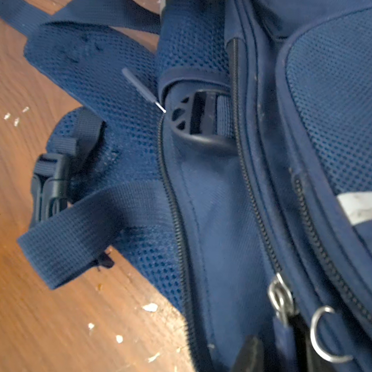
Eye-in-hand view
From the camera's point of view, is point (x=355, y=19) or the metal slider @ (x=279, y=295) farther away?
point (x=355, y=19)
How far into the scene is the zipper track @ (x=253, y=190), counting from the camera? Answer in centimetres. Just the number.
9
5 cm: is point (x=260, y=261) farther than that from the camera?
Yes.
Give me the range from the camera to point (x=100, y=307). Answer in centimetres. Just the number.
21
Tell me how far into the scene point (x=261, y=248) sits, measured from the camera. Answer in centimetres. Just the number.
10
